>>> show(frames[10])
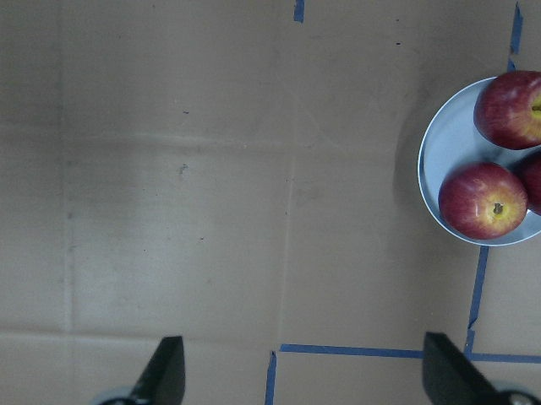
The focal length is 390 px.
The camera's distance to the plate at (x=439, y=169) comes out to 43.4 cm.
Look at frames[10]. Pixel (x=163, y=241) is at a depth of 44.3 cm.
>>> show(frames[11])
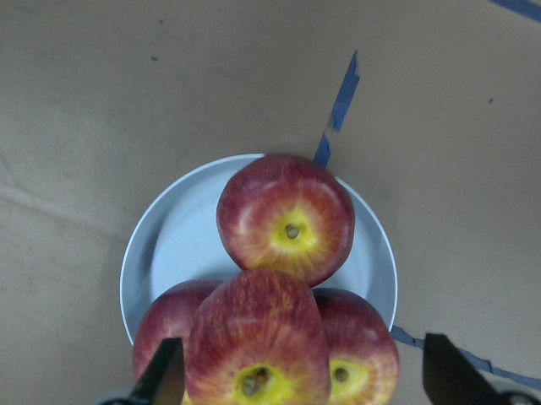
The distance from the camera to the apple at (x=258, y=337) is 15.1 cm.
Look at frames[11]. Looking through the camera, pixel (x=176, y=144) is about 26.3 cm away.
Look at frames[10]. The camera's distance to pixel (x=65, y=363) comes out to 46.1 cm.
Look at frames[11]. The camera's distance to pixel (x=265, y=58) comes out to 25.7 cm.
